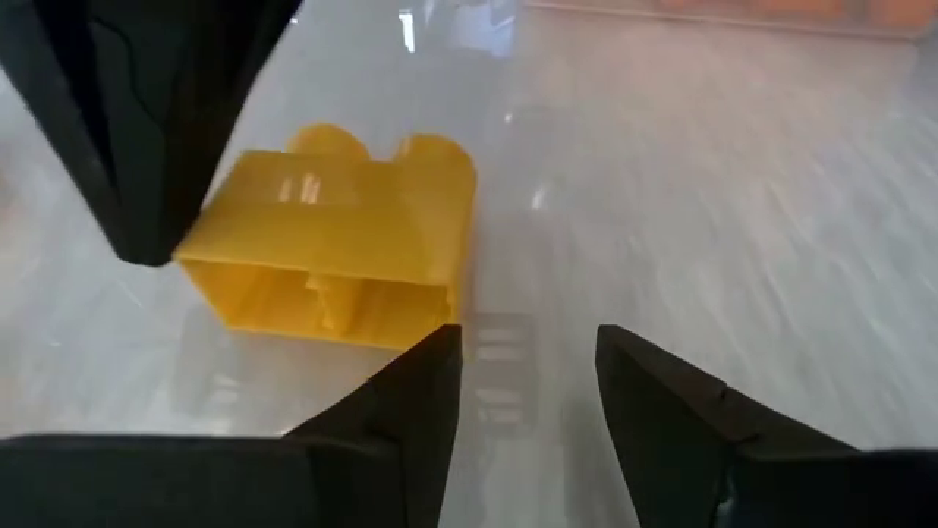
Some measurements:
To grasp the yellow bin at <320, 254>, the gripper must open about 2.4 inches.
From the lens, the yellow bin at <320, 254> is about 4.0 inches away.
